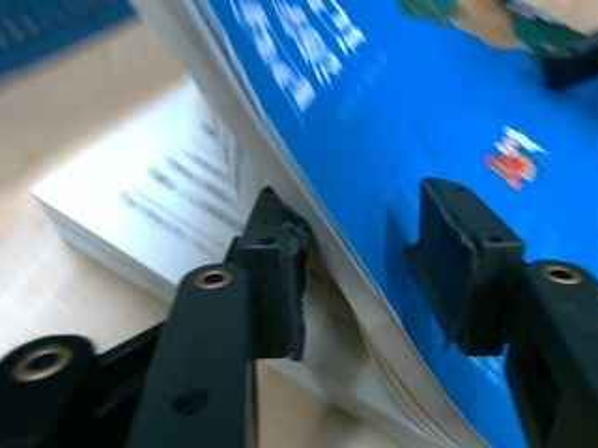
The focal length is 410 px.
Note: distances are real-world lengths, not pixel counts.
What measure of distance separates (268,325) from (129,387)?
0.026 metres

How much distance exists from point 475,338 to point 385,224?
0.050 m

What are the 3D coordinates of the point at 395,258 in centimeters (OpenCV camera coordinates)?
(2.9, 1.0, 11.7)

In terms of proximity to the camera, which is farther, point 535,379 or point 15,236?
point 15,236

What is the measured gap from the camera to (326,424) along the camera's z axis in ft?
0.415

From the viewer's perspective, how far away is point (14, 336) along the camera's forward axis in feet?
0.407

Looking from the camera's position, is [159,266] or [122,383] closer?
[122,383]

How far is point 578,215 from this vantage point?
14.6 centimetres

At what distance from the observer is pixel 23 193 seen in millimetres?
146

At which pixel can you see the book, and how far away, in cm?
(460, 120), 15.9 cm

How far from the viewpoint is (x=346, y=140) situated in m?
0.138

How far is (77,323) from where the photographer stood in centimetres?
12.8

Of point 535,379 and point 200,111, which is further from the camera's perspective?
point 200,111

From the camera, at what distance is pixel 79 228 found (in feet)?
0.470

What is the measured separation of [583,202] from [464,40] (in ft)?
0.308

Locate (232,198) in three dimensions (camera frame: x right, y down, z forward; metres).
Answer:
(-0.025, -0.010, 0.159)

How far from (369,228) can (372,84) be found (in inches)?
2.57

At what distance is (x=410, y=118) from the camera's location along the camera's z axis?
0.500ft
